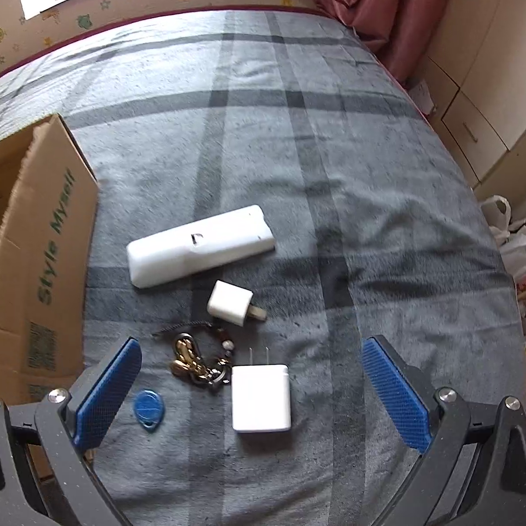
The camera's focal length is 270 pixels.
### From the camera's view, can you rule out the blue tag at x=148, y=408 being to the right of the small white plug at x=230, y=300?
yes

### To wedge a folded napkin into the gap between the small white plug at x=230, y=300 and the blue tag at x=148, y=408, which side of the blue tag at x=148, y=408 should it go against, from the camera's view: right or left?
right

